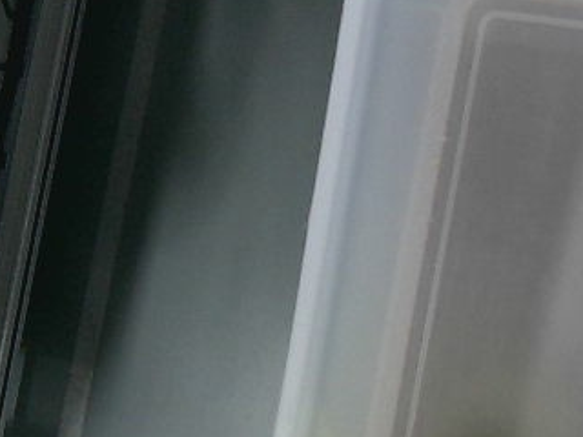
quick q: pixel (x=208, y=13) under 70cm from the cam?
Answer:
Nope
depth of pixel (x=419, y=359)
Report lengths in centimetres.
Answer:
From the look of it, pixel (x=419, y=359) is 27.0cm from the camera.
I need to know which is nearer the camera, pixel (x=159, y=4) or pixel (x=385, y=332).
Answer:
Checking pixel (x=159, y=4) against pixel (x=385, y=332), the one with less depth is pixel (x=385, y=332).
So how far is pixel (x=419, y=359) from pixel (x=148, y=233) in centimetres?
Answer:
The vector from pixel (x=419, y=359) to pixel (x=148, y=233) has a length of 96.5cm.
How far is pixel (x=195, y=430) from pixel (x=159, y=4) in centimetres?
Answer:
Pixel (x=159, y=4) lies at a distance from pixel (x=195, y=430) of about 59.1cm.
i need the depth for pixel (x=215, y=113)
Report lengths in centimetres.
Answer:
Pixel (x=215, y=113) is at a depth of 118.3cm.
